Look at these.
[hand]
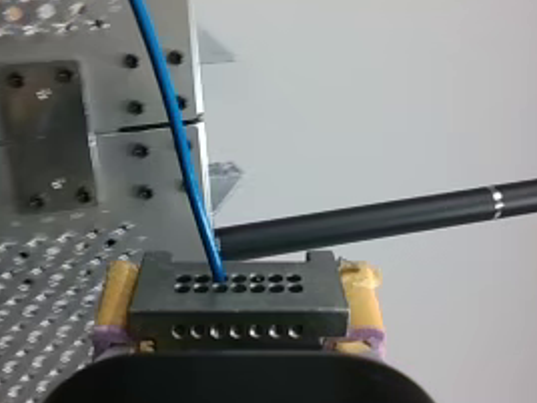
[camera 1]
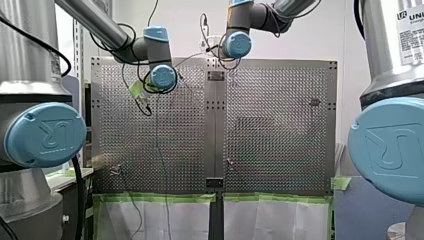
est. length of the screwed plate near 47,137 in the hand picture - 97 mm.
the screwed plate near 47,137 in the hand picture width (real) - 53 mm.
